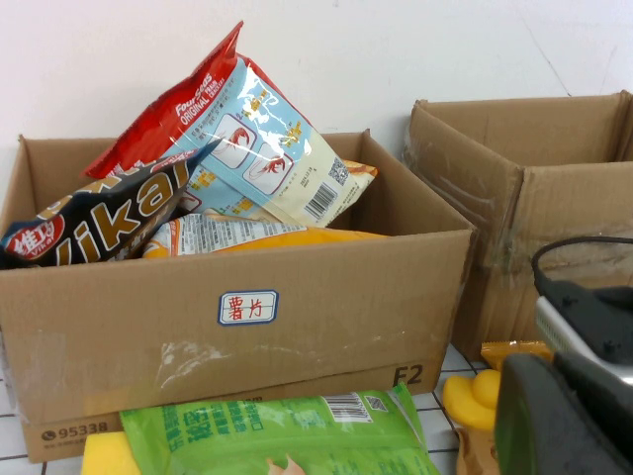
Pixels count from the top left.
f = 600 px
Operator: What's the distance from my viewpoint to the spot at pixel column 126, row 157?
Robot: 45.6 centimeters
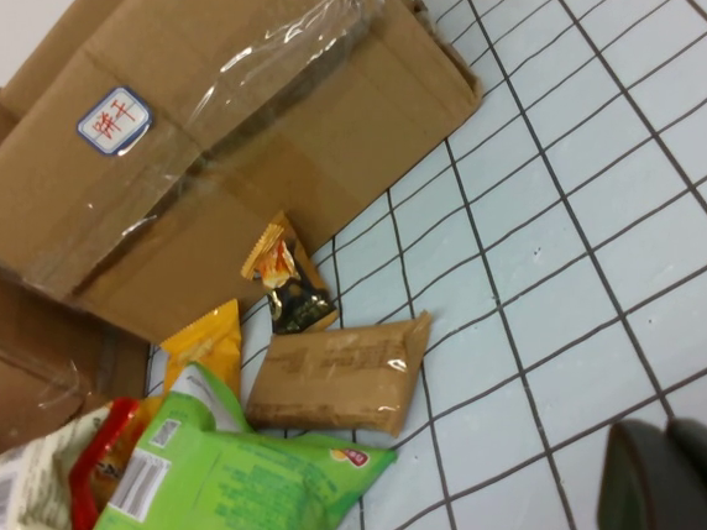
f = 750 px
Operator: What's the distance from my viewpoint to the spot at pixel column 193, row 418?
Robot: 36.2 centimeters
